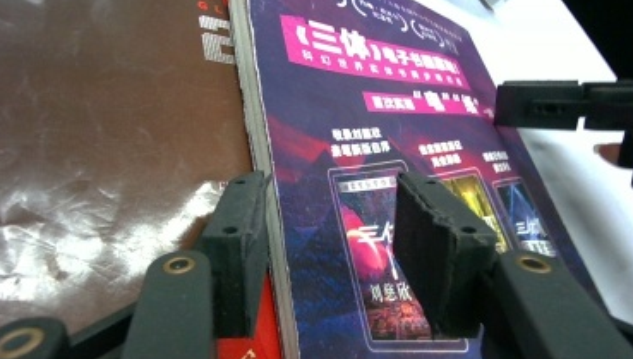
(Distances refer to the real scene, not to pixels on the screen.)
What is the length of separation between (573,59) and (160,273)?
499 mm

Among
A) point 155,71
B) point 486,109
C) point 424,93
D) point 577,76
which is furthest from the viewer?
point 577,76

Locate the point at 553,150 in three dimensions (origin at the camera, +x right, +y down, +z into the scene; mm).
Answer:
(168, -21, 270)

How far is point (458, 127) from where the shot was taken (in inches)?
7.67

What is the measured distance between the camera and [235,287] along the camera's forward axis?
6.9cm

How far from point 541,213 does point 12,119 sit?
0.232 m

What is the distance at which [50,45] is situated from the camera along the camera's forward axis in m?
0.101

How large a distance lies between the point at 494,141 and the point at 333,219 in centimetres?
13.4

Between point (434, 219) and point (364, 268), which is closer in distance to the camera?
point (434, 219)

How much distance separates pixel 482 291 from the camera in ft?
0.237

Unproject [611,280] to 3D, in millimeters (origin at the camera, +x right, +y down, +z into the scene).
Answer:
(175, 60, 227)

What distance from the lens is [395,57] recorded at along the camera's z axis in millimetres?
190

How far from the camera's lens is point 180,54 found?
126 millimetres

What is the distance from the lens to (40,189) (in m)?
0.085

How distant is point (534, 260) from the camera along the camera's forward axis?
0.068 m

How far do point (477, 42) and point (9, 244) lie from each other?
30.7cm

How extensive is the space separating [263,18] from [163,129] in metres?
0.064

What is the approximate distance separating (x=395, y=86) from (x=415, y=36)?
5.4cm

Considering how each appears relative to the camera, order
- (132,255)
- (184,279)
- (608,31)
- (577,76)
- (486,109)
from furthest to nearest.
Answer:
(608,31) > (577,76) > (486,109) > (132,255) > (184,279)

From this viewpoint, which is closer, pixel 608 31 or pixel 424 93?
pixel 424 93

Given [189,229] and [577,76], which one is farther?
[577,76]

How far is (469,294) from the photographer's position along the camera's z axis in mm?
74

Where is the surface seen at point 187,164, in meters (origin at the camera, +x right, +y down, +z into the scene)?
(-0.038, -0.005, 0.109)
